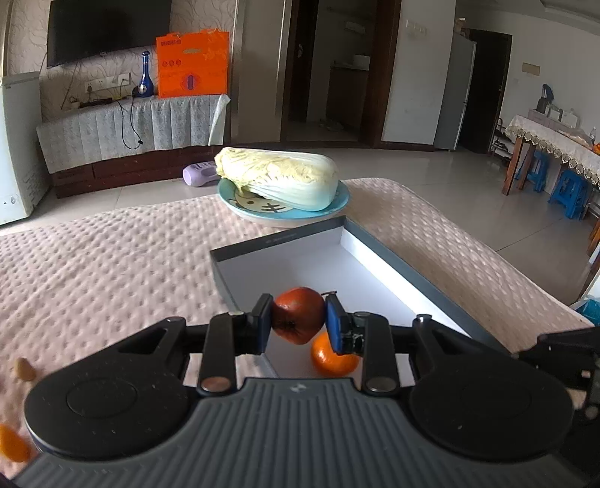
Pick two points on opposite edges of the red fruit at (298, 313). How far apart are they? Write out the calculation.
Actual span ≈ 3.0 cm
Edges: (298, 287), (298, 344)
Apparent span = 344 − 287 = 57 px
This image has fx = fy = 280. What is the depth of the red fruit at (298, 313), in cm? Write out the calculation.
Depth = focal length × actual span / apparent span = 280 × 3.0 / 57 = 14.7 cm
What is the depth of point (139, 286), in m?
0.270
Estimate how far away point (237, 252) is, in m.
0.287
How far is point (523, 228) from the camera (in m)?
1.657
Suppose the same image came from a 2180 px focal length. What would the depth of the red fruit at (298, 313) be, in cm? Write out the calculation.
Depth = focal length × actual span / apparent span = 2180 × 3.0 / 57 = 114.7 cm
